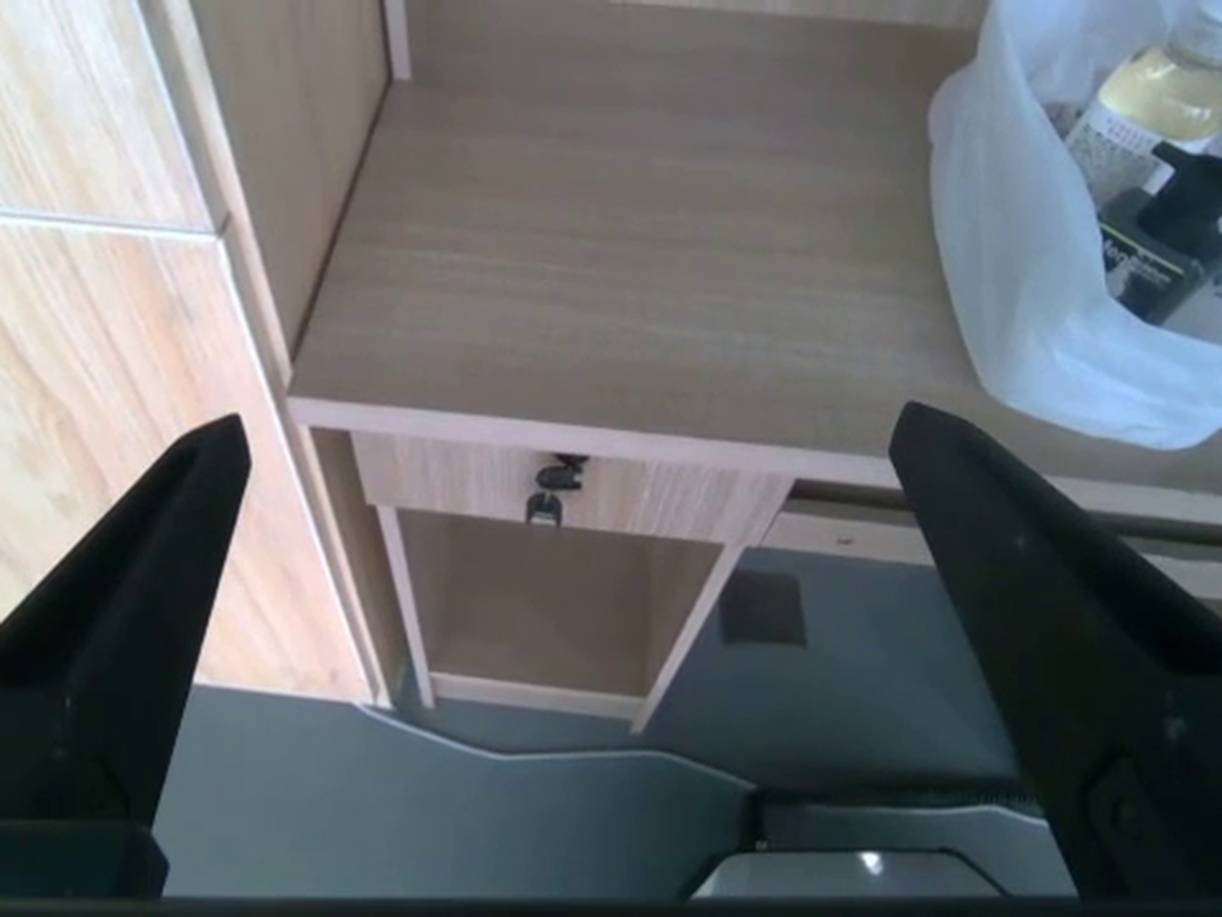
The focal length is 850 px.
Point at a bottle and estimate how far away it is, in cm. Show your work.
Location: (1169, 98)
Endpoints: (1140, 52), (1214, 137)
Size in pixels = sqrt((1214 - 1140)^2 + (137 - 52)^2) = 113 px
True size ≈ 5.7 cm
Distance from the camera = focal length * true size / size in pixels = 850 * 5.7 / 113 = 42.9 cm
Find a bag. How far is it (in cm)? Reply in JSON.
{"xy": [1126, 380], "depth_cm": 41.2}
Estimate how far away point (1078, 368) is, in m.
0.42
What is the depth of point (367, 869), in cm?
97.5
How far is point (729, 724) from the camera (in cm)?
106.7
